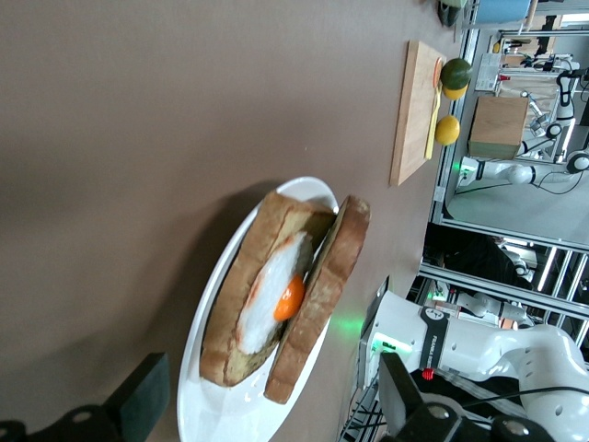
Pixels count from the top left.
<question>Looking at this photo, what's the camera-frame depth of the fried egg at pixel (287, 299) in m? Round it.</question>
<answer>Its depth is about 0.23m.</answer>
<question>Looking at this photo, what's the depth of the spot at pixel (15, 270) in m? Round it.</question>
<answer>Its depth is about 0.13m.</answer>
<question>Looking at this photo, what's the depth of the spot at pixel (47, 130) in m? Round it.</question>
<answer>Its depth is about 0.13m.</answer>
